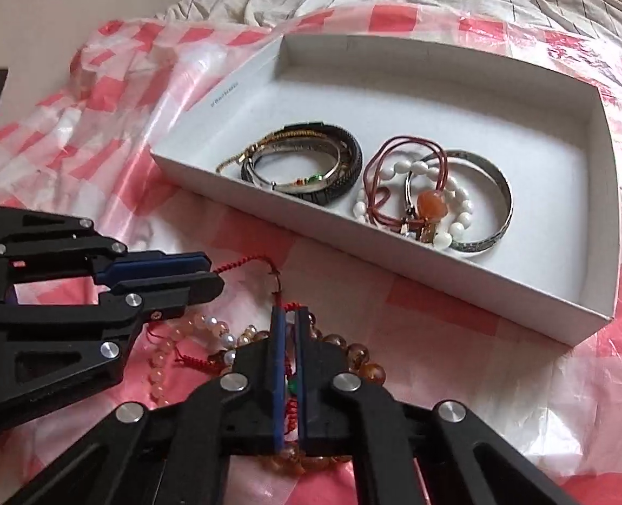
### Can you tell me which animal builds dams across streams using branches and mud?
The beaver

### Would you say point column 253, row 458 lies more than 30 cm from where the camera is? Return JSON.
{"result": false}

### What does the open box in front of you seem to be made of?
It seems to be made of cardboard.

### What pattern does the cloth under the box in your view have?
Checkered

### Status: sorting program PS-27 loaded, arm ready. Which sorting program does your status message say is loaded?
Program PS-27

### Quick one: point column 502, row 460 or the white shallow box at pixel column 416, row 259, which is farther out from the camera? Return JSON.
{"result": "white shallow box at pixel column 416, row 259"}

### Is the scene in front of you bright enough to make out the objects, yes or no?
Yes

